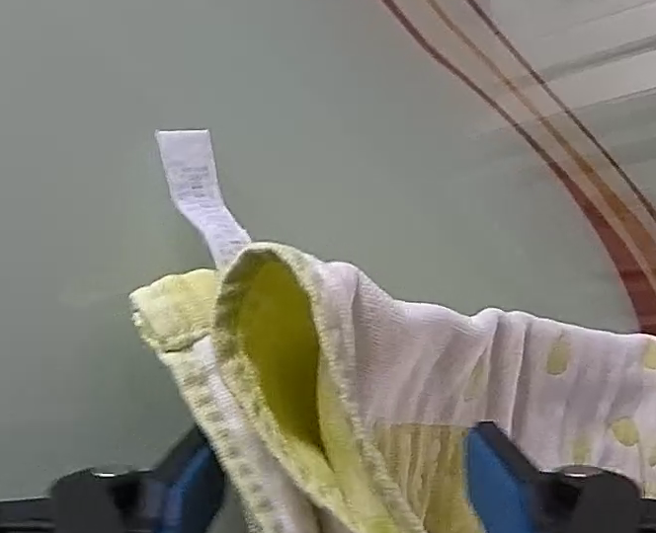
Q: From where the camera is, is point (7, 369) the more distant one compared to point (443, 125)?
A: No
Q: How much distance separates the camera from point (298, 196), in cm? Just the number.
A: 19.0
Q: Based on this photo, what's the distance between point (276, 66) and point (7, 369), in cm? Just the number.
A: 10.4
Q: Who's closer to the camera, point (637, 127) or point (480, 191)?
A: point (480, 191)
Q: depth from camera for point (336, 193)
(Unit: cm) Just the number.
A: 19.9
Q: Any idea how far point (443, 125) is from point (637, 127), in cm? Just the number.
A: 16.1
